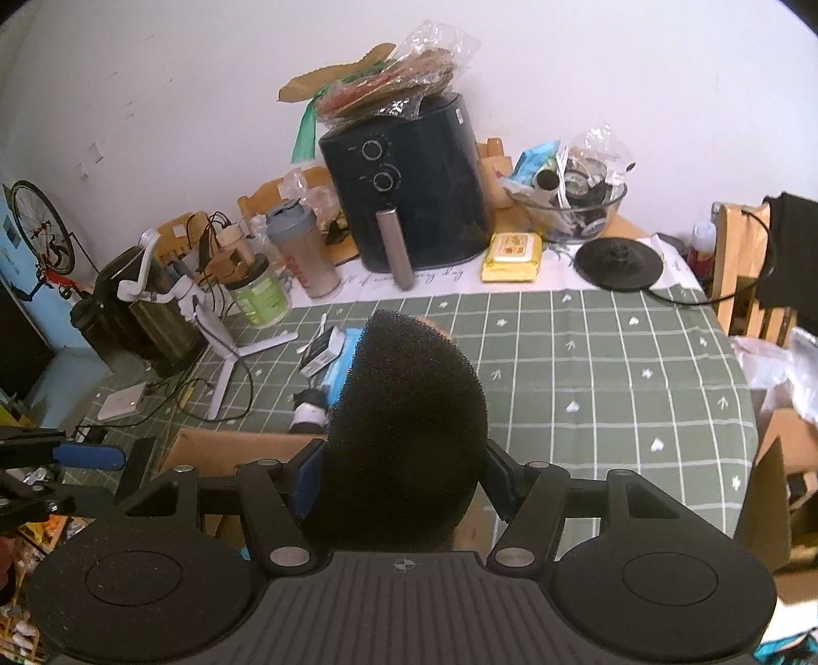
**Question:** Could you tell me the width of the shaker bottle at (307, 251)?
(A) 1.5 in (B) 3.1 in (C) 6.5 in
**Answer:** (B)

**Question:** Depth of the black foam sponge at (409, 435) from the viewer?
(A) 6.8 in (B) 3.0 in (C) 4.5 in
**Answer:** (C)

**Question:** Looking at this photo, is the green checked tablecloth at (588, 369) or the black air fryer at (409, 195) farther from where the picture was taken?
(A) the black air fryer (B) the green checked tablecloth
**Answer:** (A)

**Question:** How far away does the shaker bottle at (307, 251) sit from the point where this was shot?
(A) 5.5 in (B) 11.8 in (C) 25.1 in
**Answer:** (C)

